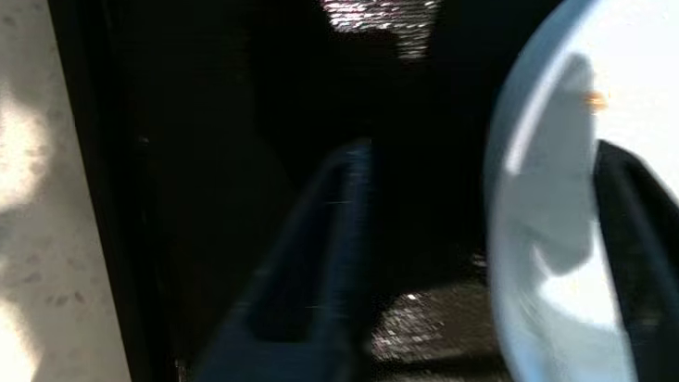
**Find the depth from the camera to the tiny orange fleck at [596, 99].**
12.3 centimetres

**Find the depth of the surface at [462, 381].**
17.5 centimetres

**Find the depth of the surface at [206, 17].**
13.6 centimetres

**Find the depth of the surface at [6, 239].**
15.5 centimetres

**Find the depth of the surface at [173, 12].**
13.5 centimetres

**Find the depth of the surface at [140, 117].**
14.2 centimetres

